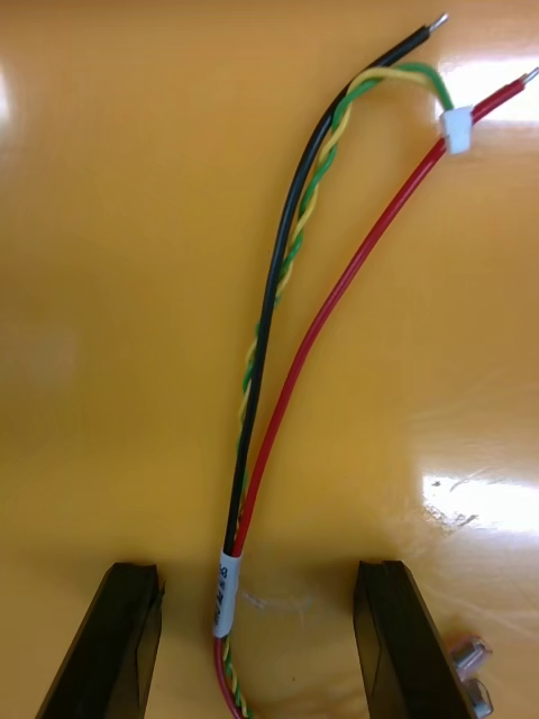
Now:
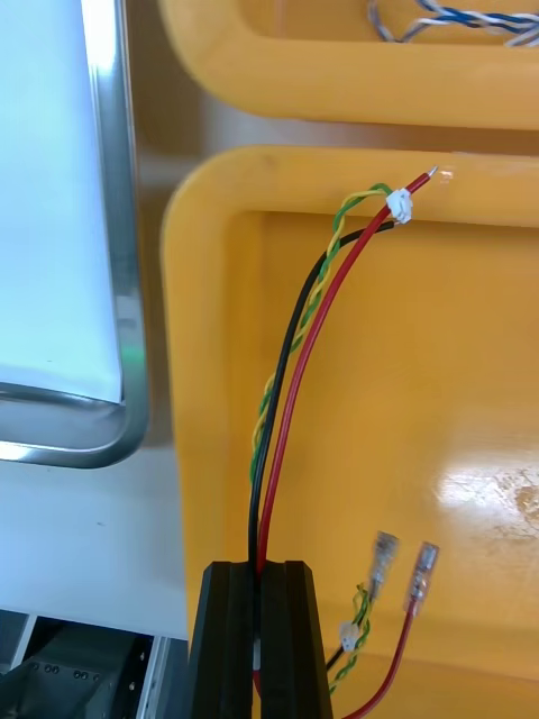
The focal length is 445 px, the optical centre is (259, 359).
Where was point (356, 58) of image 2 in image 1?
out of view
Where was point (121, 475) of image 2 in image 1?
out of view
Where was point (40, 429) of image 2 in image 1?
out of view
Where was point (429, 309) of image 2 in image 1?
out of view
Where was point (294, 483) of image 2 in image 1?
out of view
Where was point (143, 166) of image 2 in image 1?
out of view
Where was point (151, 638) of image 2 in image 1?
out of view
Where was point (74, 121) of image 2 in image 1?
out of view
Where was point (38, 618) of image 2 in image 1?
out of view
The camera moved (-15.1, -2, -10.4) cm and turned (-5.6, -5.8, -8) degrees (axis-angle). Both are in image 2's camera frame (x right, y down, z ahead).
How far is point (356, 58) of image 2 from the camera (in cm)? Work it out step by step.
Match in image 1: out of view, so can't triangulate
Depth ≈ 9.5 cm
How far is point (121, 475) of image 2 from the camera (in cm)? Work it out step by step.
Match in image 1: out of view, so can't triangulate
Depth ≈ 24.4 cm
